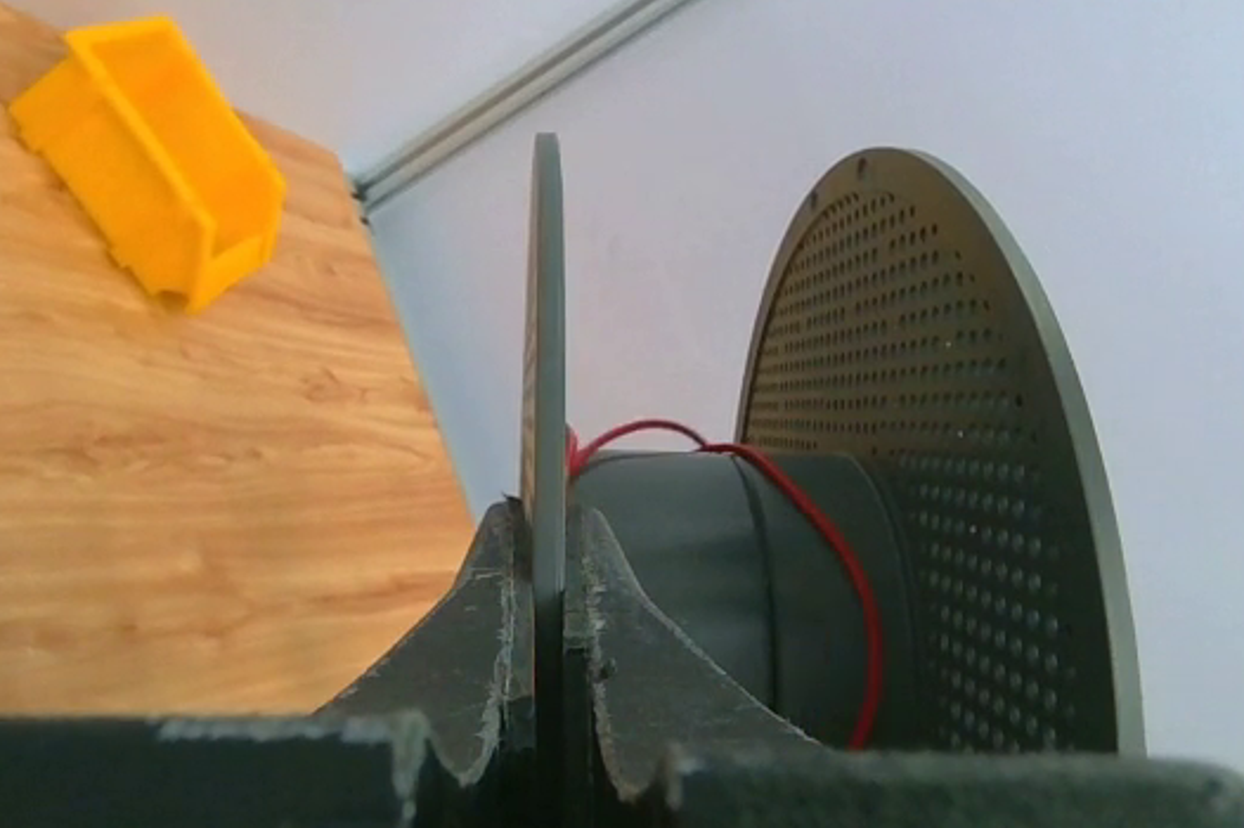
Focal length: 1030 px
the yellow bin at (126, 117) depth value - 24.7 inches
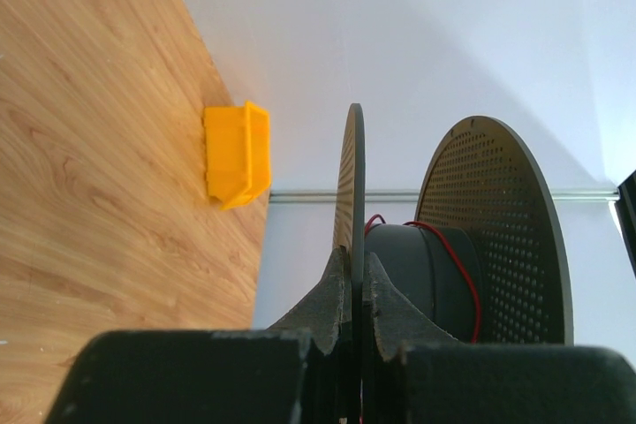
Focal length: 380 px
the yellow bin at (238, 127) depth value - 24.5 inches
